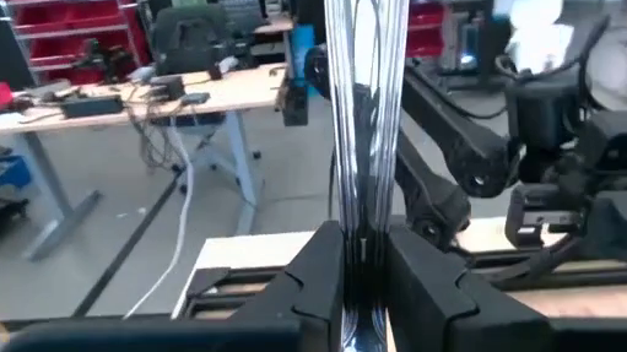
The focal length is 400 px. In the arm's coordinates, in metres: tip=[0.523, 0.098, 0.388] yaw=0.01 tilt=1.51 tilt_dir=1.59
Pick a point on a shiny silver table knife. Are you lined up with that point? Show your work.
Shiny silver table knife: at (363, 96)
Spot straight below the gripper: (363, 243)
Offset right in the image ≈ 0.003 m
Offset up in the image ≈ -0.003 m
Image right, in the arm's axes = (cos(yaw), sin(yaw)) = (cos(0.01), sin(0.01)) = (1.000, 0.010)
Image up, in the arm's axes = (-sin(yaw), cos(yaw)) = (-0.010, 1.000)
Move = offset right · image right + offset up · image up = 0.003 · (1.000, 0.010) + (-0.003) · (-0.010, 1.000) = (0.003, -0.003) m
Target = tip + move = (0.523, 0.098) + (0.003, -0.003) = (0.526, 0.095) m
Distance to move = √(0.003² + (-0.003)²) = 0.004 m
Lined up (within 0.02 m)? 0.004 < 0.02, so yes
